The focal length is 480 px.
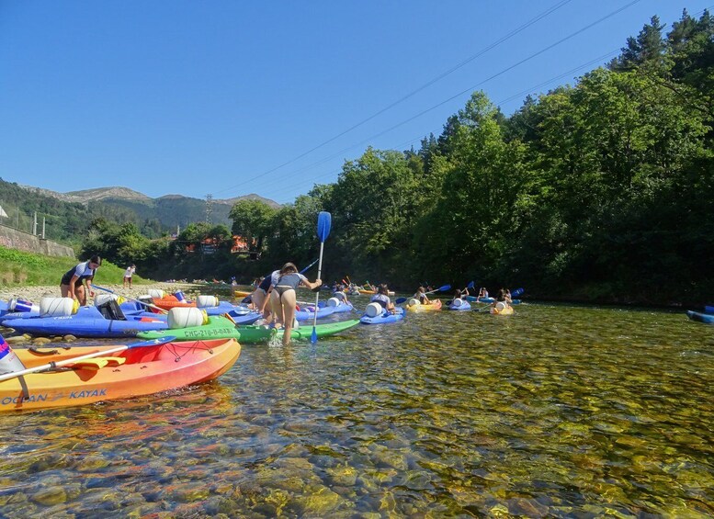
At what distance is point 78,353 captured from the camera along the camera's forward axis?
6984 millimetres

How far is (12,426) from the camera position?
5.13 meters

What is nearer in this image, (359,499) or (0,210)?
(359,499)

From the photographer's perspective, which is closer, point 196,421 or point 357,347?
point 196,421

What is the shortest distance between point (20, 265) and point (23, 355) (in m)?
28.1

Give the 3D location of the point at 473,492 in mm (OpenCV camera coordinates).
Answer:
(956, 1911, 3898)

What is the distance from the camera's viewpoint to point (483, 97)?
149 feet

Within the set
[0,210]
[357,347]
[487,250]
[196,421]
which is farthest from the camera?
[0,210]

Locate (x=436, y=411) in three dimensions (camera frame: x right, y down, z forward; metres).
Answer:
(1.02, 1.95, 6.07)

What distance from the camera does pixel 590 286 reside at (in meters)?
30.9

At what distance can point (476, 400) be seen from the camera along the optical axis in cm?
659

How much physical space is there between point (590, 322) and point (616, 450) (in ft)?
47.1

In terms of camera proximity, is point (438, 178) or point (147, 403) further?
point (438, 178)

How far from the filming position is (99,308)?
12.0m

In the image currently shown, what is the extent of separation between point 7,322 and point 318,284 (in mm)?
7381

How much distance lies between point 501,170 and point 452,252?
833cm

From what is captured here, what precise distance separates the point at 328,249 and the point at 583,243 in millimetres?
38393

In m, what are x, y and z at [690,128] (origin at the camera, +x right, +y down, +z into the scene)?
(22.19, -8.74, 31.67)

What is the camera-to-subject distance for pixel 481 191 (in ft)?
136

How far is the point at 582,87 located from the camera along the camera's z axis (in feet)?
121

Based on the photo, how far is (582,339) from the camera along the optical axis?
1317 cm

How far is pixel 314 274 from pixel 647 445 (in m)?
55.7

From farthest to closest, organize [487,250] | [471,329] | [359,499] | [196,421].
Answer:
1. [487,250]
2. [471,329]
3. [196,421]
4. [359,499]
